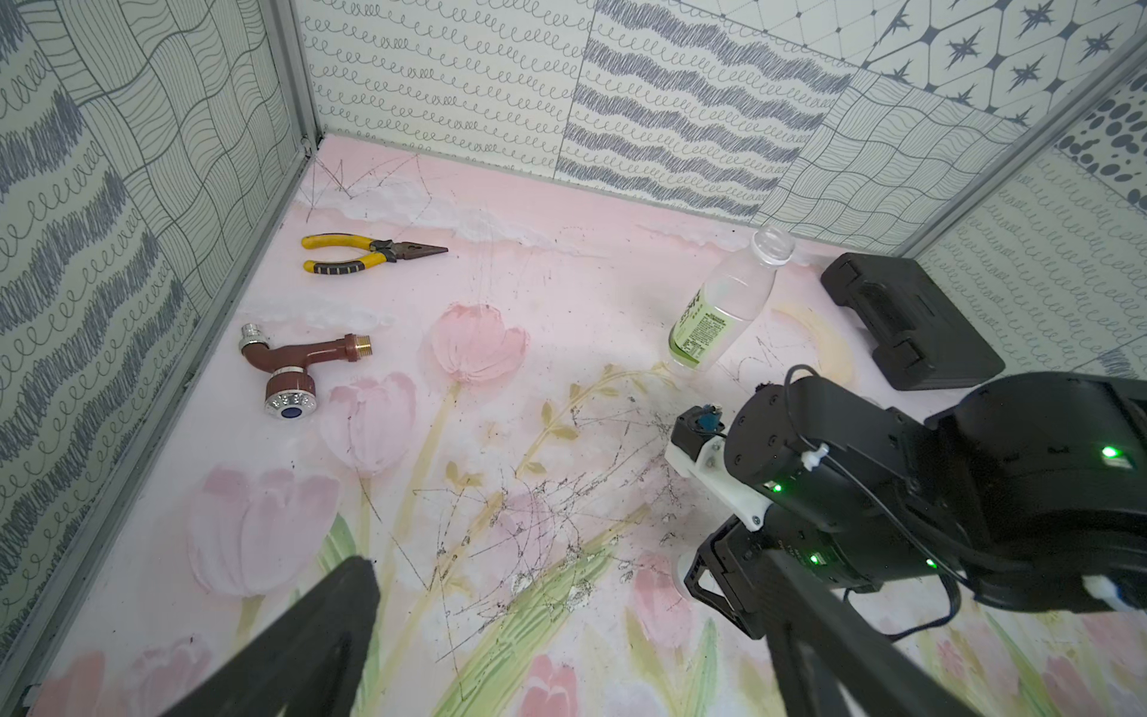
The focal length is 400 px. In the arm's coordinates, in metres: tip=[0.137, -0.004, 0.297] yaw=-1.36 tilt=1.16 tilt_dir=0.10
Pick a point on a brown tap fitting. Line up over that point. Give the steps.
Brown tap fitting: at (288, 401)
Going straight down, the gripper lands at: (476, 658)
Error right in the image ≈ -0.186 m
Error up in the image ≈ 0.164 m
Image right, in the arm's axes = (cos(yaw), sin(yaw)) = (cos(-1.36), sin(-1.36)) = (0.209, -0.978)
Image up, in the arm's axes = (-sin(yaw), cos(yaw)) = (0.978, 0.209)
Move = error right * image right + error up * image up = -0.186 * (0.209, -0.978) + 0.164 * (0.978, 0.209) = (0.122, 0.216) m
New position = tip + move = (0.137, -0.004) + (0.122, 0.216) = (0.259, 0.212) m
Distance to move = sqrt(0.122^2 + 0.216^2) = 0.248 m
Lined up to begin with (within 0.02 m)? 0.248 >= 0.02, so no
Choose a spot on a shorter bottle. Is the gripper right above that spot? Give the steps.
Shorter bottle: at (726, 305)
Going straight down, the gripper lands at: (476, 658)
Error right in the image ≈ 0.213 m
Error up in the image ≈ 0.279 m
Image right, in the arm's axes = (cos(yaw), sin(yaw)) = (cos(-1.36), sin(-1.36)) = (0.209, -0.978)
Image up, in the arm's axes = (-sin(yaw), cos(yaw)) = (0.978, 0.209)
Move = error right * image right + error up * image up = 0.213 * (0.209, -0.978) + 0.279 * (0.978, 0.209) = (0.317, -0.150) m
New position = tip + move = (0.137, -0.004) + (0.317, -0.150) = (0.454, -0.154) m
Distance to move = sqrt(0.317^2 + (-0.150)^2) = 0.351 m
Lined up (within 0.02 m)? 0.351 >= 0.02, so no
